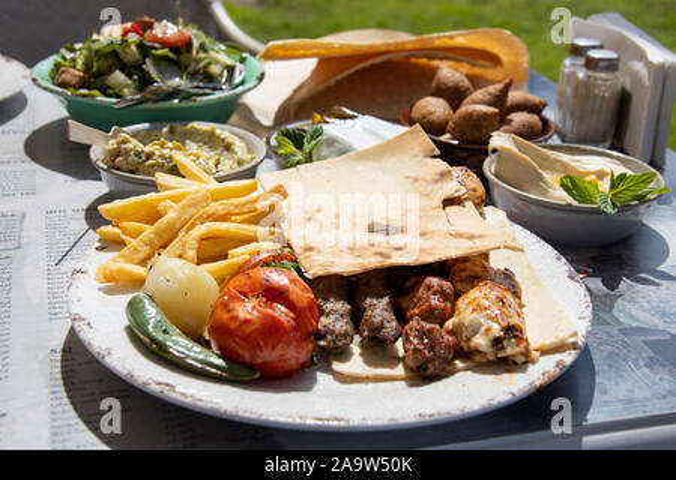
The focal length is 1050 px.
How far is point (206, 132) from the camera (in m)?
0.83
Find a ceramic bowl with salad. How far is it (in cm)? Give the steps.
Location: (149, 74)
Edges: (32, 77), (260, 74)
Span in pixels = √((260 - 32)² + (77 - 74)²) = 228 px
Real span ≈ 19.6 cm
Distance = focal length × real span / span in pixels = 1050 × 19.6 / 228 = 90.3 cm
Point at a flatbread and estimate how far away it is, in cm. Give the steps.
Location: (377, 71)
Edges: (242, 101), (525, 50)
Span in pixels = √((525 - 242)² + (101 - 50)²) = 288 px
Real span ≈ 26.7 cm
Distance = focal length × real span / span in pixels = 1050 × 26.7 / 288 = 97.3 cm
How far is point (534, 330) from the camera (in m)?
0.59
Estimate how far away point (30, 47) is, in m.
1.28
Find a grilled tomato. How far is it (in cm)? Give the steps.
Location: (265, 321)
Edges: (221, 290), (311, 354)
Span in pixels = √((311 - 221)² + (354 - 290)²) = 110 px
Real span ≈ 6.0 cm
Distance = focal length × real span / span in pixels = 1050 × 6.0 / 110 = 57.3 cm
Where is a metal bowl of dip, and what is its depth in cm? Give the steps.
Location: (570, 213)
Edges: (493, 201), (646, 210)
Span in pixels = √((646 - 493)² + (210 - 201)²) = 153 px
Real span ≈ 10.7 cm
Distance = focal length × real span / span in pixels = 1050 × 10.7 / 153 = 73.4 cm
